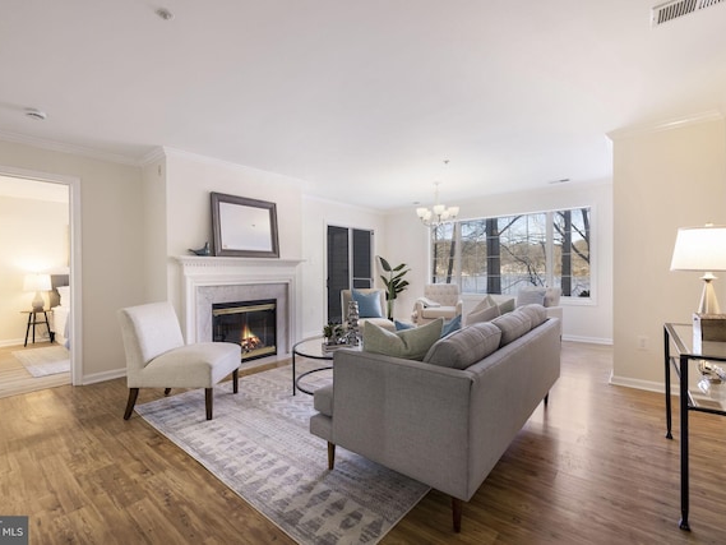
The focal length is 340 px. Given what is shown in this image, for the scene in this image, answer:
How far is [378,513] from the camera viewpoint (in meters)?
1.69

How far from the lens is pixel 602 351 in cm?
499

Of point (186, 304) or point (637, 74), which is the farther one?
point (186, 304)

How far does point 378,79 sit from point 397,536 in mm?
2677

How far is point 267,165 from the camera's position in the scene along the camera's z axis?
14.1 ft

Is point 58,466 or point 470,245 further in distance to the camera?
point 470,245

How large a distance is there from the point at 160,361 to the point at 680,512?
3.33 meters

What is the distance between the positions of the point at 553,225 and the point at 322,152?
4271 millimetres

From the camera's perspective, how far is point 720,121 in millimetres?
3130

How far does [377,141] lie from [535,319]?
7.43ft

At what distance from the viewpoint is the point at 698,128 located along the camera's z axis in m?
3.21

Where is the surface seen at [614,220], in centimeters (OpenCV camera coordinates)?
(255, -53, 361)

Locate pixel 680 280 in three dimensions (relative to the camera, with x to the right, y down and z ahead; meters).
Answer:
(2.92, 0.07, 3.30)

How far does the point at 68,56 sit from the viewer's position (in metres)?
2.06

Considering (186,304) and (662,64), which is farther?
(186,304)

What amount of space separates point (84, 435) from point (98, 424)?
7.8 inches

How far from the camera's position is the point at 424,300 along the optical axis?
6.00 metres

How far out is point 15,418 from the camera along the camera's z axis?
274 cm

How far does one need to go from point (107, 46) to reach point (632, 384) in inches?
200

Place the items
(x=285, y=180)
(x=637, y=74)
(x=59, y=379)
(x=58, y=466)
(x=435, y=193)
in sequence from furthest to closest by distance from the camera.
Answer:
(x=435, y=193), (x=285, y=180), (x=59, y=379), (x=637, y=74), (x=58, y=466)

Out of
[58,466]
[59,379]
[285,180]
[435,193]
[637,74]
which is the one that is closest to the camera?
[58,466]

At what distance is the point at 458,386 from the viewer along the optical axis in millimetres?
1501

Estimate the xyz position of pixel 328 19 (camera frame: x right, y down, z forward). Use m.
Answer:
(-0.19, -1.35, 1.82)
